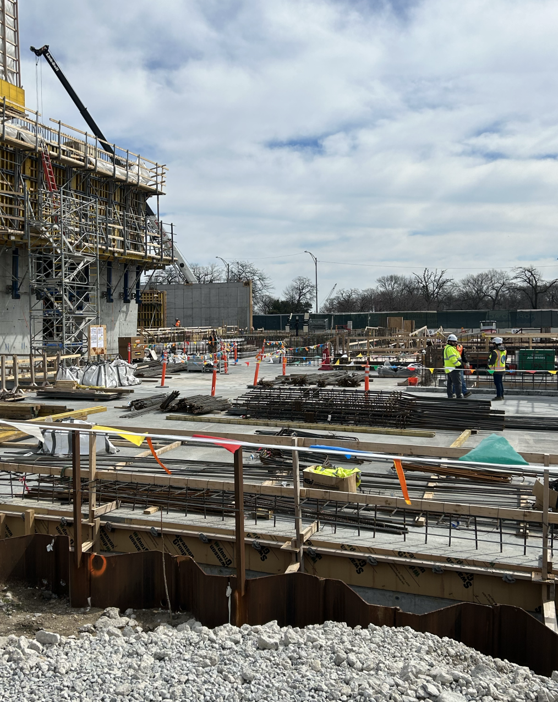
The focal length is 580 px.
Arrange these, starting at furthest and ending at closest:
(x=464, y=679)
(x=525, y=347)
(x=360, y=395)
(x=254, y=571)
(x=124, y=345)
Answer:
(x=124, y=345) → (x=525, y=347) → (x=360, y=395) → (x=254, y=571) → (x=464, y=679)

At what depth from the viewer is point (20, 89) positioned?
106 ft

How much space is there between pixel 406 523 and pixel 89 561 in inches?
150

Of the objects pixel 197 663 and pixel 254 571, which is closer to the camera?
pixel 197 663

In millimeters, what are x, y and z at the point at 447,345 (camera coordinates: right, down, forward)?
(4818, -150, 16672)

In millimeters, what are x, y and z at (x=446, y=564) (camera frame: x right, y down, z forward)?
(1718, 2199, 5984)

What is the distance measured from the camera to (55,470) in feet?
27.2

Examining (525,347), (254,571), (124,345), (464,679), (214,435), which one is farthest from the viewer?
(124,345)

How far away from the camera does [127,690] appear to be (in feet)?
15.5

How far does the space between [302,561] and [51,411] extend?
10.9m

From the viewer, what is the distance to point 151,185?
125 feet

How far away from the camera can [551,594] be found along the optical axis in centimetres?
556

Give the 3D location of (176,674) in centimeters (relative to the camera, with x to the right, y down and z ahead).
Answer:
(-86, 273, 491)

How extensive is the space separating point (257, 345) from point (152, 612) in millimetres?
36700

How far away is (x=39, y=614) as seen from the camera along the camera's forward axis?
6535mm

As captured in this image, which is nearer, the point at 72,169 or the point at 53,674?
the point at 53,674

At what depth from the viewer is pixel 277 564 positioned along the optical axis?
6598 millimetres

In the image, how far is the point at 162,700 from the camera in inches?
180

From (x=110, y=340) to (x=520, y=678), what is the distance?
34.9 metres

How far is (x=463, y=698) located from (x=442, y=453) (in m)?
4.38

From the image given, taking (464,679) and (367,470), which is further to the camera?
(367,470)

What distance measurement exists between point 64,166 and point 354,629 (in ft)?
103

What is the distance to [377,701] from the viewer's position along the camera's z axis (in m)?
4.30
